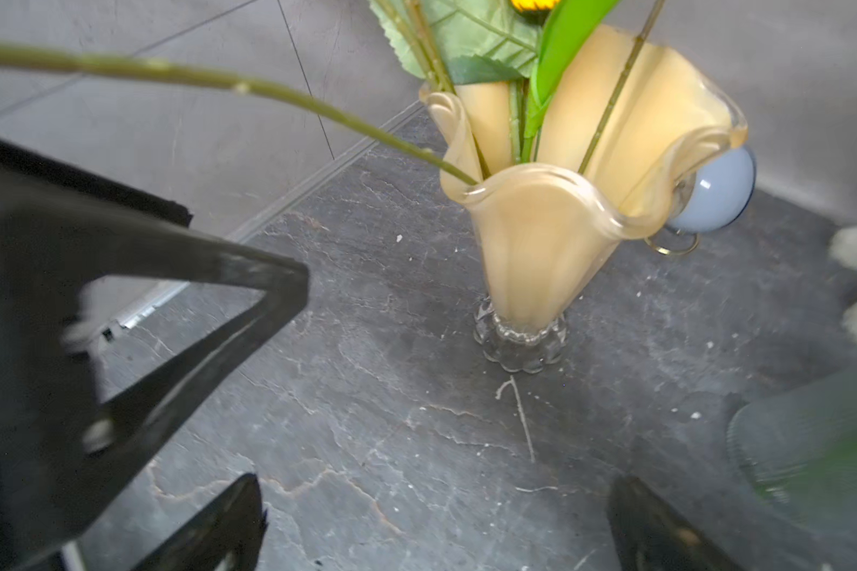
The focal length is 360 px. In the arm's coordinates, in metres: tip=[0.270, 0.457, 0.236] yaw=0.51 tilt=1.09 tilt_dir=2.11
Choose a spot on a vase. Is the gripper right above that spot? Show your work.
Vase: at (554, 218)
Spot straight below the gripper: (457, 539)
Error right in the image ~ 0.045 m
Error up in the image ~ 0.097 m
Image right, in the arm's axes = (cos(yaw), sin(yaw)) = (cos(0.51), sin(0.51)) = (0.873, 0.488)
Image up, in the arm's axes = (-sin(yaw), cos(yaw)) = (-0.488, 0.873)
Move = error right * image right + error up * image up = 0.045 * (0.873, 0.488) + 0.097 * (-0.488, 0.873) = (-0.008, 0.107) m
Goal = tip + move = (0.270, 0.457) + (-0.008, 0.107) = (0.262, 0.564) m
Length of the move = sqrt((-0.008)**2 + 0.107**2) = 0.107 m
Lined up (within 0.02 m)? 0.107 >= 0.02, so no
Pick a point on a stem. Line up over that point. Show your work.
Stem: at (604, 122)
Spot straight below the gripper: (457, 539)
Error right in the image ~ 0.093 m
Error up in the image ~ 0.187 m
Image right, in the arm's axes = (cos(yaw), sin(yaw)) = (cos(0.51), sin(0.51)) = (0.873, 0.488)
Image up, in the arm's axes = (-sin(yaw), cos(yaw)) = (-0.488, 0.873)
Move = error right * image right + error up * image up = 0.093 * (0.873, 0.488) + 0.187 * (-0.488, 0.873) = (-0.010, 0.209) m
Goal = tip + move = (0.270, 0.457) + (-0.010, 0.209) = (0.260, 0.666) m
Length of the move = sqrt((-0.010)**2 + 0.209**2) = 0.209 m
Lined up already (within 0.02 m)? 0.209 >= 0.02, so no
